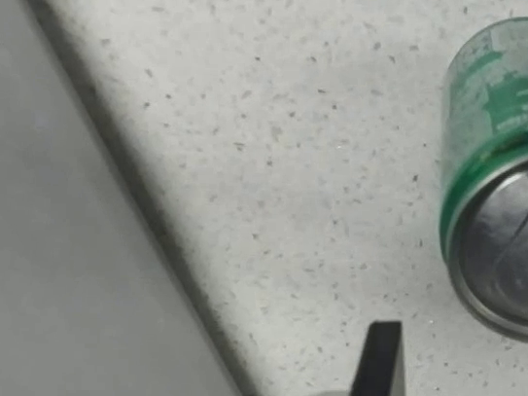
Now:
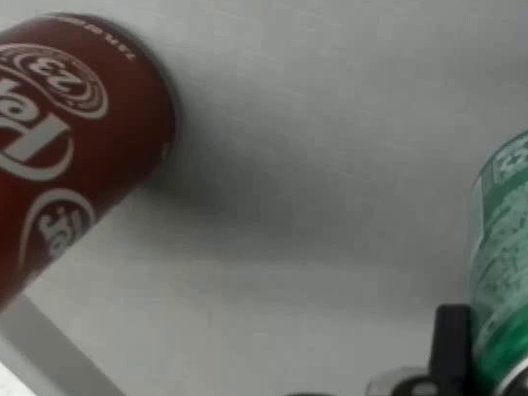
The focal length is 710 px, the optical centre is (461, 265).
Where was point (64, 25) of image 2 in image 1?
out of view
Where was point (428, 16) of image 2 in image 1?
out of view
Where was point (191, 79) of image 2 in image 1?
out of view
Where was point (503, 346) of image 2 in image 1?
moved
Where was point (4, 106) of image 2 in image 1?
out of view
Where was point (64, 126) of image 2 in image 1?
out of view
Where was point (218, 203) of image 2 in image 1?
out of view
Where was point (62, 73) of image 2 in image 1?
out of view
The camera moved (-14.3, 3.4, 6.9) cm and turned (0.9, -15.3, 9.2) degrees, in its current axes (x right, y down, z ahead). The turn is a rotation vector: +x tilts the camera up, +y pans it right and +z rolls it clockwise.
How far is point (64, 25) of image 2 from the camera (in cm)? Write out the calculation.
Match in image 1: out of view, so can't triangulate
Depth ≈ 20.8 cm
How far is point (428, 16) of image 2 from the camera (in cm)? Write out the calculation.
Match in image 1: out of view, so can't triangulate
Depth ≈ 21.1 cm
